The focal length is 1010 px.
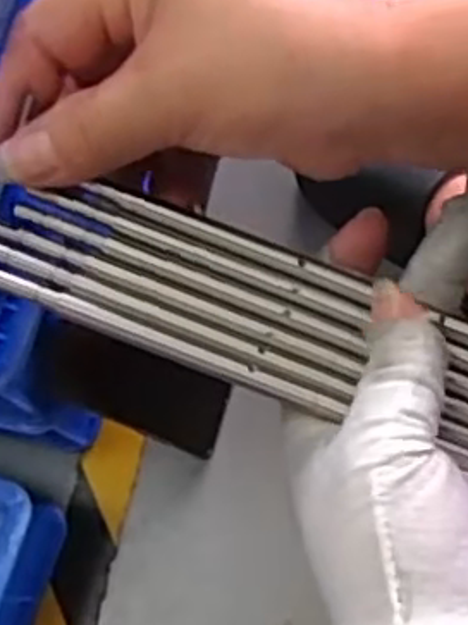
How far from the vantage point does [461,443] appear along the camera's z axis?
31.3 cm

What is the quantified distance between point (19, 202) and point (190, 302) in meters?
0.059

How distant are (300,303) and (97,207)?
0.228ft

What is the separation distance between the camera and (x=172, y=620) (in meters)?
0.676

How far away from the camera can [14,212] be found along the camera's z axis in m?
0.318

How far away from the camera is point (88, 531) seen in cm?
70.7

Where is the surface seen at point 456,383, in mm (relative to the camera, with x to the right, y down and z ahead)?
(72, 23, 319)

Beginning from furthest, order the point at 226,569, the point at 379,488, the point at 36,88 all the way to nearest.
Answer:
the point at 226,569
the point at 36,88
the point at 379,488

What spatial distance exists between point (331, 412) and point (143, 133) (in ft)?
0.328

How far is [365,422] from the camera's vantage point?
0.282 metres

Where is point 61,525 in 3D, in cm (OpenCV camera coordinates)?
(-11.3, 14.2, 68.9)

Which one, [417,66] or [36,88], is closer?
[417,66]

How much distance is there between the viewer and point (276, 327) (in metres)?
0.316

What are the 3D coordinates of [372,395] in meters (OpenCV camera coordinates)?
(0.040, 0.024, 0.288)

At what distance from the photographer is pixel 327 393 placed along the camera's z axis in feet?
1.021

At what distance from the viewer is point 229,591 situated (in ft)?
2.239

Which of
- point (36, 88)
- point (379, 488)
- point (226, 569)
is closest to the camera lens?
point (379, 488)

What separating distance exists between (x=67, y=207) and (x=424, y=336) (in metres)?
0.117

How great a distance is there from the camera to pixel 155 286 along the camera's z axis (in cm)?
31.8

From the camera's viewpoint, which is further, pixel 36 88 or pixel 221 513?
pixel 221 513

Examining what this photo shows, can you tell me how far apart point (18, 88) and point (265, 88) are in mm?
78

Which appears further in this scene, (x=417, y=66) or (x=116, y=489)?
(x=116, y=489)

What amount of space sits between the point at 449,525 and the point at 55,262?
14.0cm
